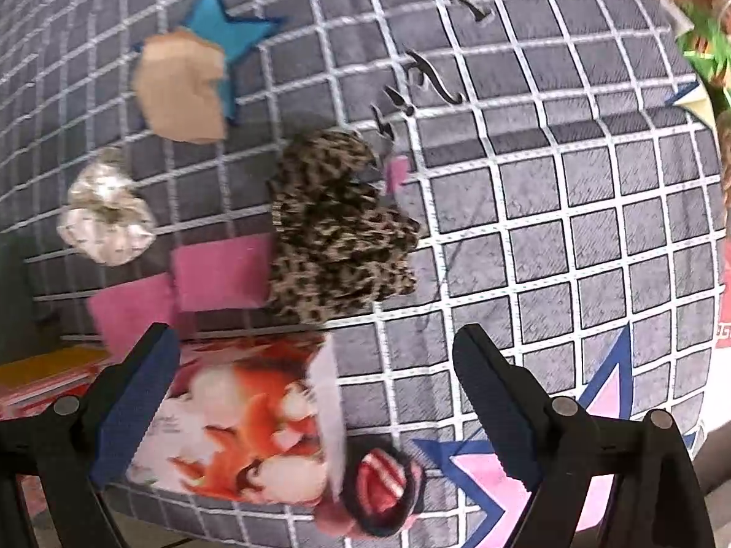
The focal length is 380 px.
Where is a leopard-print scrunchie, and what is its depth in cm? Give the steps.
Location: (343, 248)
Endpoints: (343, 314), (345, 132)
Size in the image = √((345 − 343)² + (314 − 132)²) = 182 px
Physical size ≈ 9.6 cm
Distance = focal length × physical size ÷ size in the image = 380 × 9.6 ÷ 182 = 20.0 cm
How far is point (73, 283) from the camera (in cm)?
28.3
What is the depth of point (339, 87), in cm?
23.0
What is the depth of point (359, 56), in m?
0.227
